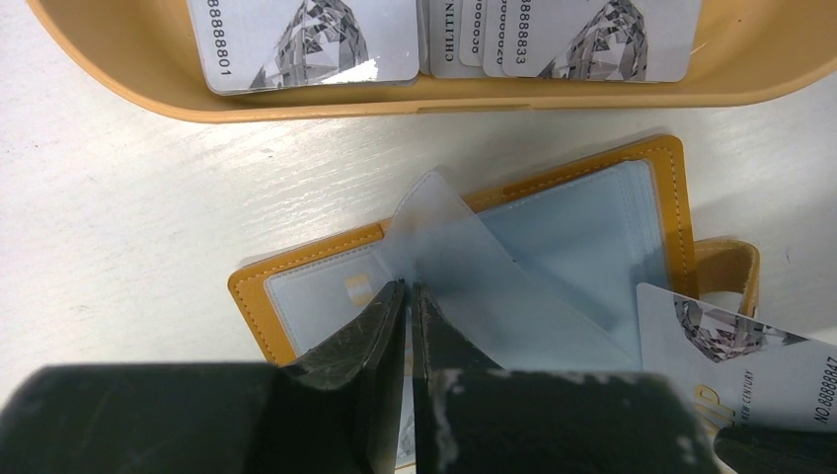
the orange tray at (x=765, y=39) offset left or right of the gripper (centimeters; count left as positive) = -9.8
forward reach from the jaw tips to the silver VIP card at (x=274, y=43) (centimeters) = 2.3
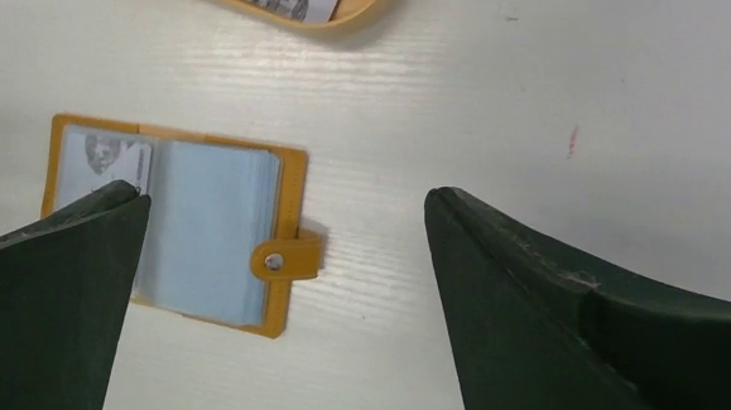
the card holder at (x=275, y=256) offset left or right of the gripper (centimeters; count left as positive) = +0.6
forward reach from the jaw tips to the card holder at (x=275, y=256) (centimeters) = 4.4
